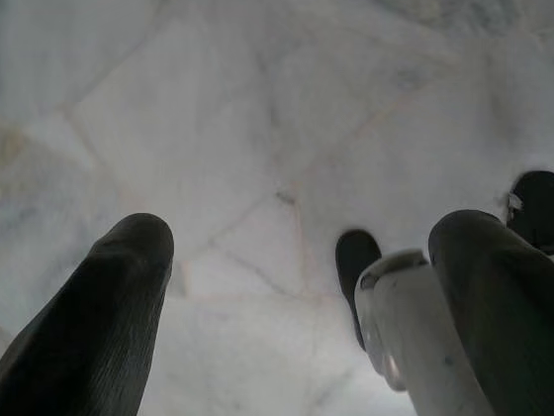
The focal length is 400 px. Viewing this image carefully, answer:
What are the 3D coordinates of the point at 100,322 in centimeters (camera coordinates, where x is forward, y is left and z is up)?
(6.5, 2.8, -1.8)

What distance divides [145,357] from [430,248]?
0.241 ft

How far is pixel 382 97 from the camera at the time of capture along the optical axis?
58.1cm

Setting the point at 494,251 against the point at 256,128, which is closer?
the point at 494,251

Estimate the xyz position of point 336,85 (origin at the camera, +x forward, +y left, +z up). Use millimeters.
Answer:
(586, -87, 177)

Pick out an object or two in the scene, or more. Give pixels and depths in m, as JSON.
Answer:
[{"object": "pale floor", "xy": [252, 124], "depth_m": 0.599}]

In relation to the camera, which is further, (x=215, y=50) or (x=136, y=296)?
(x=215, y=50)

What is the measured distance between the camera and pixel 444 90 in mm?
572

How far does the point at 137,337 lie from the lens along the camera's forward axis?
0.243 ft

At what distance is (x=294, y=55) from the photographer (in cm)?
58.7

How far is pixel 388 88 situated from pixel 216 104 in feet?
0.824

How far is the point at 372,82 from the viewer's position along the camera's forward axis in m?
0.581

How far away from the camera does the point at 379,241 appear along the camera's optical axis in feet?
1.952

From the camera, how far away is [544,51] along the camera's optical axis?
557 mm

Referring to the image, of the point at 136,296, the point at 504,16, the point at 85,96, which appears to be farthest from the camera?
the point at 85,96

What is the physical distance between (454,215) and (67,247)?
25.86 inches

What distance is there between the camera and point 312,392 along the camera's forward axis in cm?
61.7

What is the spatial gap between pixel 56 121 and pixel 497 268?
683mm
